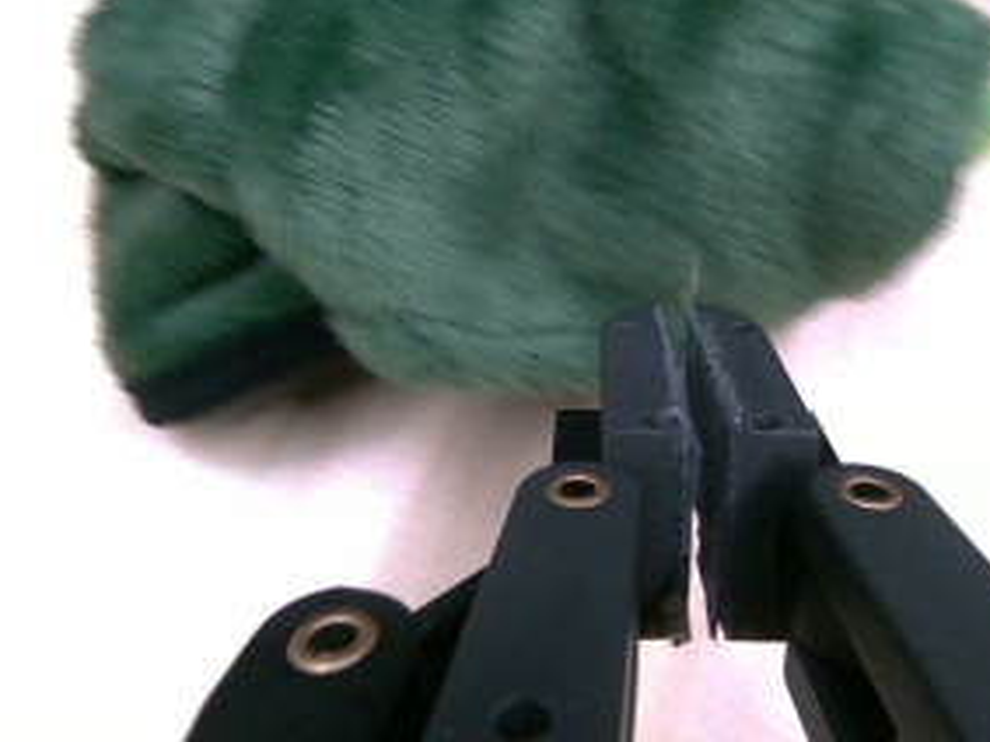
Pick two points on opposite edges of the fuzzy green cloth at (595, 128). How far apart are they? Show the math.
Real size ≈ 12.9 cm
Endpoints: (94, 169), (980, 98)
Size in the image = sqrt((980 - 94)^2 + (169 - 98)^2) = 889 px
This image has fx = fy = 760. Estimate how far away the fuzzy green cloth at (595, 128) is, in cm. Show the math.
Depth = focal length * real size / size in the image = 760 * 12.9 / 889 = 11.0 cm
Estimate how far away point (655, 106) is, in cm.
10.4
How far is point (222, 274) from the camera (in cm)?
12.4
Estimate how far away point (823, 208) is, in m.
0.10
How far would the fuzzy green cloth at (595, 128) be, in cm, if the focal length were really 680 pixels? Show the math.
Depth = focal length * real size / size in the image = 680 * 12.9 / 889 = 9.9 cm
